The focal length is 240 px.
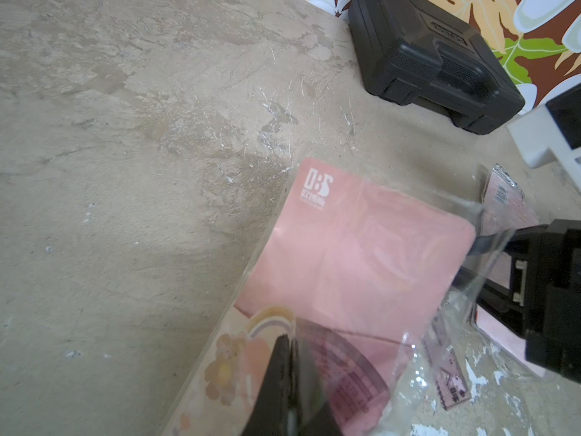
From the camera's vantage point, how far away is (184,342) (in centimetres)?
13.6

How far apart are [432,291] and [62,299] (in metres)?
0.18

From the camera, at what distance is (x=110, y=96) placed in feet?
0.60

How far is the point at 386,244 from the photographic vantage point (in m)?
0.11

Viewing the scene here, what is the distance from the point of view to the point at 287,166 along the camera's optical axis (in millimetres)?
214

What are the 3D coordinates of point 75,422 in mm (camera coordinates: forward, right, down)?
(110, -96, 85)

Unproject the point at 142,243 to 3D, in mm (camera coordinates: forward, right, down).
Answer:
(149, -90, 14)

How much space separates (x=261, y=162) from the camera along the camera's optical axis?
0.675 ft

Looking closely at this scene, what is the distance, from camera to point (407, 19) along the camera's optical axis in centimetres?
29.7

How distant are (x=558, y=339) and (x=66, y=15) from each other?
1.292 feet

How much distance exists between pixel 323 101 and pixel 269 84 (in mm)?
63

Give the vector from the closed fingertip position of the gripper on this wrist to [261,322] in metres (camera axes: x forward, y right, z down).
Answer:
(0.015, -0.014, -0.005)

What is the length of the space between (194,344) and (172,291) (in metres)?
0.03

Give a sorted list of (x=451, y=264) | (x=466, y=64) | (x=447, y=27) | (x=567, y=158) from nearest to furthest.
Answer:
(x=451, y=264) → (x=567, y=158) → (x=466, y=64) → (x=447, y=27)

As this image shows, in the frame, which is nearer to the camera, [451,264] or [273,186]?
[451,264]

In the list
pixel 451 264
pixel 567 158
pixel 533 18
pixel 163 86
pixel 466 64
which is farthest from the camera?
pixel 533 18

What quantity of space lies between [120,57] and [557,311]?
0.34 meters

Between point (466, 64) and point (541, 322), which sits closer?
point (541, 322)

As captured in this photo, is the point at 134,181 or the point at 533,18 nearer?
the point at 134,181

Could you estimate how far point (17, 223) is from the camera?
0.13m

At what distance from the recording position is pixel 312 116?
0.26 m

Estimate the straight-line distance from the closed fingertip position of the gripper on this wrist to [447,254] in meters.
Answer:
0.07

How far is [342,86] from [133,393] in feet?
1.07

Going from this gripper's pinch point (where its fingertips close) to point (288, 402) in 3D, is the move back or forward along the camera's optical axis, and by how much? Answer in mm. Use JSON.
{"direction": "back", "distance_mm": 26}

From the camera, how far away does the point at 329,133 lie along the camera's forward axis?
0.25 metres

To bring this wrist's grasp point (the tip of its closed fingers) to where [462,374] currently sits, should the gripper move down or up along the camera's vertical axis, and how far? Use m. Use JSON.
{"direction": "down", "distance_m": 0.065}

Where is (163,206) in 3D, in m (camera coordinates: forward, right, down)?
(0.162, -0.084, -0.007)
